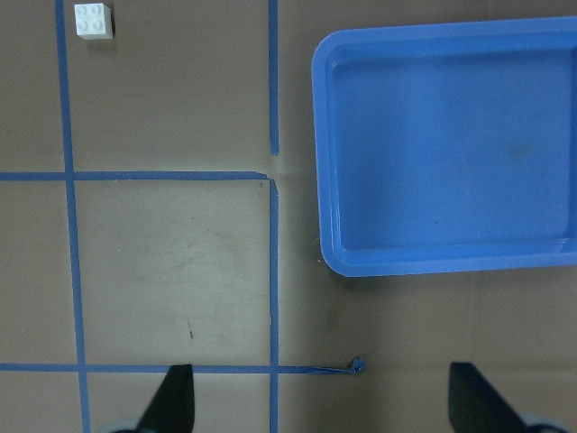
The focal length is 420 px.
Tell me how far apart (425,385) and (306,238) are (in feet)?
0.770

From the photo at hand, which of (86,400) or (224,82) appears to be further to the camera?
(86,400)

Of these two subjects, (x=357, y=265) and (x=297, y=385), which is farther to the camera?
(x=297, y=385)

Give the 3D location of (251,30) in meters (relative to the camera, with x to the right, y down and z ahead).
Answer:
(-0.047, -0.197, 0.448)

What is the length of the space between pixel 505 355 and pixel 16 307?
59.8cm

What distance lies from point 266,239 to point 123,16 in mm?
286

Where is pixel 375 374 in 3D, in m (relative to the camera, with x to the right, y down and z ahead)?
(0.097, 0.195, 0.515)

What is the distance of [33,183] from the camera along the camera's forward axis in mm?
483

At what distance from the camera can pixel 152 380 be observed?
1.704 ft

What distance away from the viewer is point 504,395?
1.695 feet

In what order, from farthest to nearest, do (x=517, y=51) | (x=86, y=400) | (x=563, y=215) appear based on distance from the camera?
(x=86, y=400), (x=563, y=215), (x=517, y=51)

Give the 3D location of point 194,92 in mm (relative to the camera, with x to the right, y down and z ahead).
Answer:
(-111, -135, 463)

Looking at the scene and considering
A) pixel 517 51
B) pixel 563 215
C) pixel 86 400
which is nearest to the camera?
pixel 517 51

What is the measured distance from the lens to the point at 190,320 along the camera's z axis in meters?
0.510

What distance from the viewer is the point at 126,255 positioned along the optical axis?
0.498m

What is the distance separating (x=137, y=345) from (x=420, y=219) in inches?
14.69

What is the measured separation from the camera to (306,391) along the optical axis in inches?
20.39

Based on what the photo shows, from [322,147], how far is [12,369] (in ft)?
1.541

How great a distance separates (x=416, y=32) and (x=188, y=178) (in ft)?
0.953

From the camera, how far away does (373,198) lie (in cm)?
48.4

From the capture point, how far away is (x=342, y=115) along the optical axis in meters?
0.464

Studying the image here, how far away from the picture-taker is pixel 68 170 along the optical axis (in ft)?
1.577

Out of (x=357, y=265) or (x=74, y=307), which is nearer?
(x=357, y=265)
